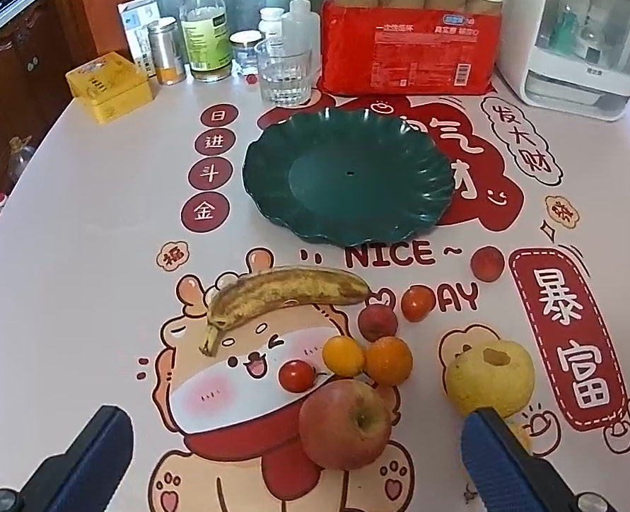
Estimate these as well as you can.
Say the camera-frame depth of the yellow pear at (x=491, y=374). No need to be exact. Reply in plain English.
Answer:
Estimated at 294 millimetres.
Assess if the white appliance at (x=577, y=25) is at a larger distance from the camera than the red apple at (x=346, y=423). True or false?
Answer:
true
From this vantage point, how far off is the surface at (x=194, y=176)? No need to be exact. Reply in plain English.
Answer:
Looks like 515 millimetres.
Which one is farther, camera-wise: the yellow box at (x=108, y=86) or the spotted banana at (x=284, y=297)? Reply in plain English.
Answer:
My answer is the yellow box.
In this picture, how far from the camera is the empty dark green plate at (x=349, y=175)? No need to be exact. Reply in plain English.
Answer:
508 millimetres, roughly.
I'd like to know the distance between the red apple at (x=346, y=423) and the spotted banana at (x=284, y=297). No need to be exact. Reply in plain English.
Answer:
My estimate is 135 millimetres.
